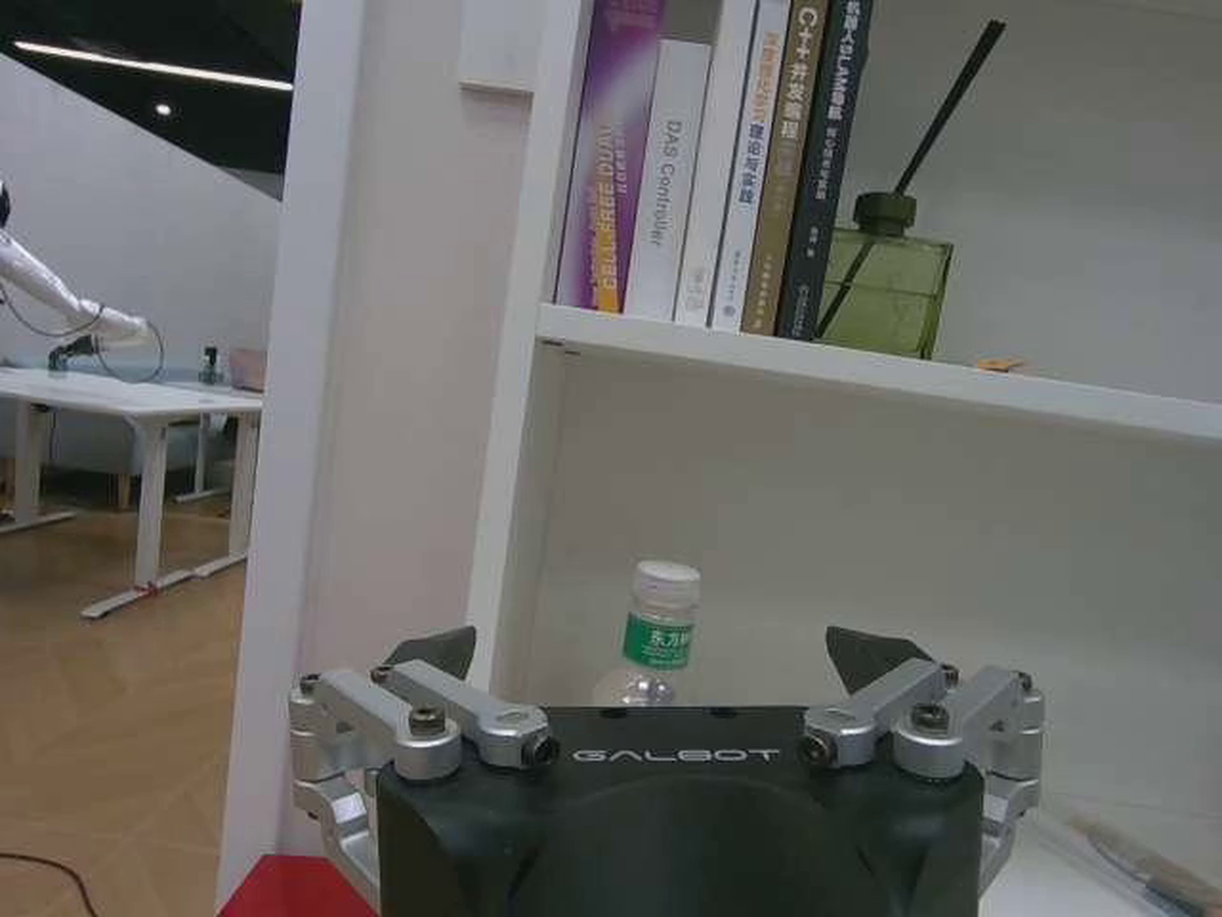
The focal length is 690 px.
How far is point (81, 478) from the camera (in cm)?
349.1
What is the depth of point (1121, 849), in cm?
49.8
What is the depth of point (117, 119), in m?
3.442
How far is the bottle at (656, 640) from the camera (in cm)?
39.1
